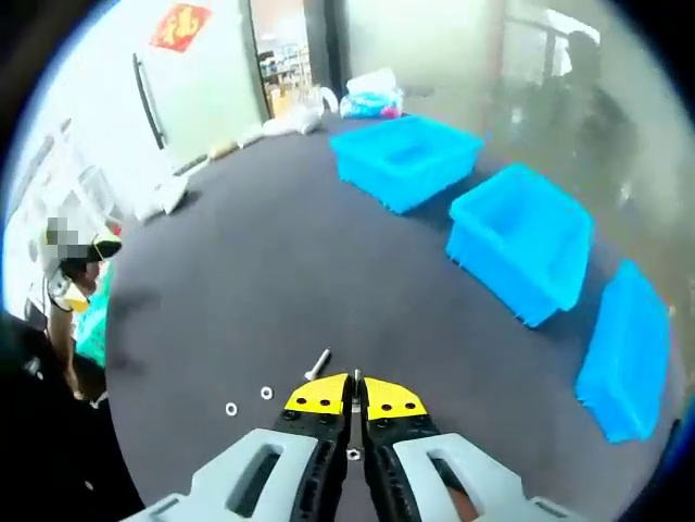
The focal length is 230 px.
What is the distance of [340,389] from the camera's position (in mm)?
88

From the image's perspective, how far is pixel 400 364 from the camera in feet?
0.473

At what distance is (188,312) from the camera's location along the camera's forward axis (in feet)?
0.573

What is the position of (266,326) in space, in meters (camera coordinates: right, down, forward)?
(-0.071, 0.046, 0.166)

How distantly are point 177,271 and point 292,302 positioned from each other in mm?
161

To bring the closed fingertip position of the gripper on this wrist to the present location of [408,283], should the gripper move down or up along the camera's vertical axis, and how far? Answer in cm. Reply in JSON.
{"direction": "up", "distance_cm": 4.3}

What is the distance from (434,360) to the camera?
5.65 inches

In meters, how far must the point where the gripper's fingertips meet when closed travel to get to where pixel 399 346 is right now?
0.030

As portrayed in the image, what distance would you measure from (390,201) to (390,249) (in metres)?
0.059

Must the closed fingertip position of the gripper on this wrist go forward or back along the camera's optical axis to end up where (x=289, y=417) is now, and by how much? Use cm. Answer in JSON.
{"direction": "back", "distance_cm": 6.0}

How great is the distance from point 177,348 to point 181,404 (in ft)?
0.173

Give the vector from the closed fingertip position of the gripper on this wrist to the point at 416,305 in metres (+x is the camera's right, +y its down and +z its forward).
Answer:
(0.033, -0.027, 0.043)

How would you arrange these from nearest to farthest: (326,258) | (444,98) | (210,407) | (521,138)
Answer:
(210,407) → (326,258) → (521,138) → (444,98)

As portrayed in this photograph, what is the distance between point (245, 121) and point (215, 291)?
1.557 meters

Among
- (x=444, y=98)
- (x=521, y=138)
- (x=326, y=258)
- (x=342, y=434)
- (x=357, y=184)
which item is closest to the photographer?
(x=342, y=434)

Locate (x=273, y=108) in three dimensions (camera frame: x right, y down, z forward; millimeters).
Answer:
(-596, -1120, 1247)

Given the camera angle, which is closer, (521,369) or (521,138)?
(521,369)

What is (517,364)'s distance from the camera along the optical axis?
13.2 cm

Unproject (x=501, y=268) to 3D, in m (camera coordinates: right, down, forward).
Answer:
(0.109, 0.000, 0.152)

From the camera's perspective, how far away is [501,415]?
0.112 metres

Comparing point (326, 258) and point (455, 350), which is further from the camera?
point (326, 258)

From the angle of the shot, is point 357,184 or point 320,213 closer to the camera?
point 320,213

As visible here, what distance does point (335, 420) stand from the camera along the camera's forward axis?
0.068m

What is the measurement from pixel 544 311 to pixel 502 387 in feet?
0.213

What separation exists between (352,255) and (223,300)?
0.126 meters

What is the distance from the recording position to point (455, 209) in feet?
0.527

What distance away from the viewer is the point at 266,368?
0.479ft
